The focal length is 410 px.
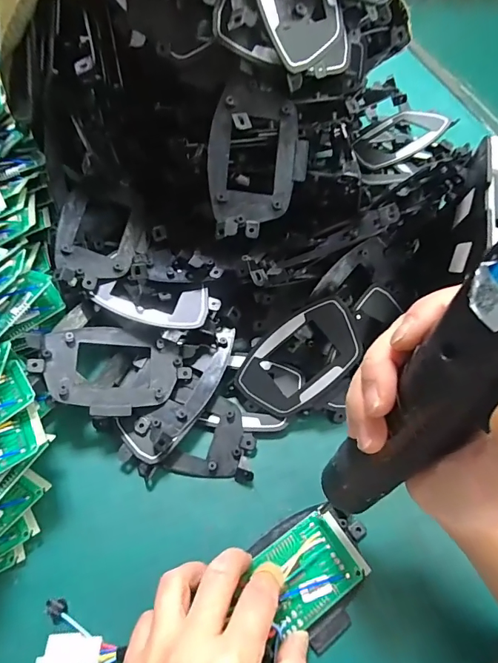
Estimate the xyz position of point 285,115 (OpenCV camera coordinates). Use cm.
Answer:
(2.7, -15.8, 30.1)

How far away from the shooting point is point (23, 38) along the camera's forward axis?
0.986 ft

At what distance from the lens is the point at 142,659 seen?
206mm

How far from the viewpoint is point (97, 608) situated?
266 mm

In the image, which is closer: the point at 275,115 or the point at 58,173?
the point at 275,115

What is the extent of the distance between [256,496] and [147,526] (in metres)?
0.081

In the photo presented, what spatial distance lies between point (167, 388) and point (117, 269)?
4.19 inches

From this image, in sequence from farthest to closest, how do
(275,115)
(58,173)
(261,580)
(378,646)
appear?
(58,173) → (275,115) → (378,646) → (261,580)

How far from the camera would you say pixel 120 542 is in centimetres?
28.8

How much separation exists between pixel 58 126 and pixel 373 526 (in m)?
0.384

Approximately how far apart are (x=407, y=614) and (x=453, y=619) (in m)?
0.027

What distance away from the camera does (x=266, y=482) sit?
308mm

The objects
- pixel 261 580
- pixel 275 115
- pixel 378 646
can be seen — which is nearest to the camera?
pixel 261 580

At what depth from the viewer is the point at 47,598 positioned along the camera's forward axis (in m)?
0.266

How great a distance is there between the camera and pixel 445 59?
880mm

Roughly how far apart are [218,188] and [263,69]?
0.091 metres

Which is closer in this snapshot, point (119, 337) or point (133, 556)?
point (133, 556)

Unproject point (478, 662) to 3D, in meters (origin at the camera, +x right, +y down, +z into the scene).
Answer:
(0.139, 0.201, 0.251)

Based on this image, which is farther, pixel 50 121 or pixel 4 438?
pixel 50 121

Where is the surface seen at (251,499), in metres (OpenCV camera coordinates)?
(0.002, 0.123, 0.303)

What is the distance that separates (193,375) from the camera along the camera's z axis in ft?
1.103

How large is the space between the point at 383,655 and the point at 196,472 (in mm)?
165

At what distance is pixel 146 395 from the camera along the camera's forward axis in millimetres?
316
